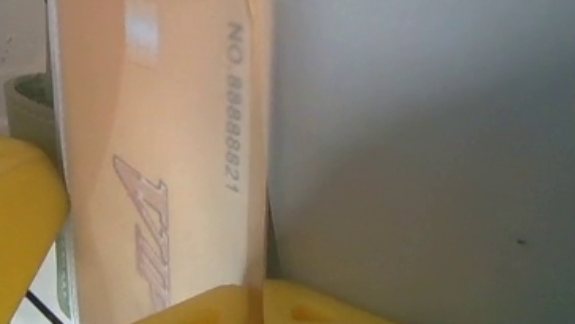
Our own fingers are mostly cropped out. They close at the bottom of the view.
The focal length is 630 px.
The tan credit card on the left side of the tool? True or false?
True
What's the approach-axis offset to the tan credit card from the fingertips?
0.018 m
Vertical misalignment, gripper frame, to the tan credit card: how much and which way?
Up by 0.036 m
